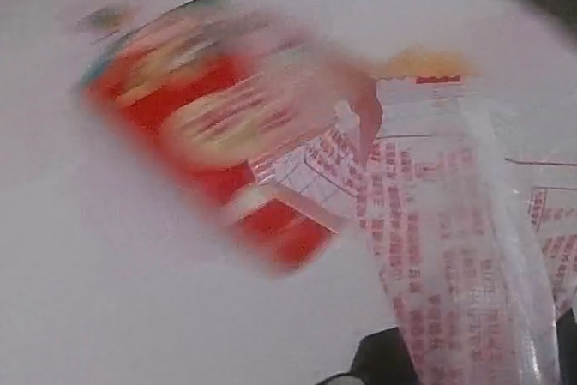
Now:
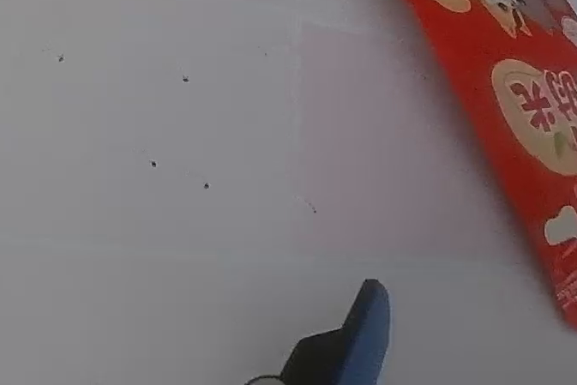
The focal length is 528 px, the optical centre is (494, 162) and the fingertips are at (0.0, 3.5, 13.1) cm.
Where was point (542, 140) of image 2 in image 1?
[219, 146]
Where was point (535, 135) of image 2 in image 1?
[211, 147]
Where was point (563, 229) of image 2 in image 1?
[244, 205]
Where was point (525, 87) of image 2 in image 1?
[205, 115]
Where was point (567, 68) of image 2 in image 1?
[258, 70]
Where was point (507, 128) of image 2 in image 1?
[183, 157]
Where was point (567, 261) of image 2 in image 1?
[258, 227]
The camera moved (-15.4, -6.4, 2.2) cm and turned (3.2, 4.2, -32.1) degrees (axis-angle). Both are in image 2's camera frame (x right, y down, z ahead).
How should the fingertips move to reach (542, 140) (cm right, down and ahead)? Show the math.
Match in image 1: (219, 146)
Lens distortion: too large to triangulate
Depth ≈ 21.1 cm
Right of the camera = (x - centre x) × depth / focal length = (542 - 494) × 21.1 / 528 = 1.9 cm
Down from the camera = (y - centre y) × depth / focal length = (140 - 162) × 21.1 / 528 = -0.9 cm
Offset = (right, down, depth) - fingertips = (1.9, -0.9, 21.1) - (0.0, 3.5, 13.1) = (1.9, -4.4, 8.0) cm
If I closed now, would that point be between the fingertips? no
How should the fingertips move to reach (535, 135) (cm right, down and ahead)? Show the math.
Match in image 1: (211, 147)
Lens distortion: too large to triangulate
Depth ≈ 20.9 cm
Right of the camera = (x - centre x) × depth / focal length = (535 - 494) × 20.9 / 528 = 1.6 cm
Down from the camera = (y - centre y) × depth / focal length = (135 - 162) × 20.9 / 528 = -1.1 cm
Offset = (right, down, depth) - fingertips = (1.6, -1.1, 20.9) - (0.0, 3.5, 13.1) = (1.6, -4.6, 7.8) cm
If I closed now, would that point be between the fingertips? no
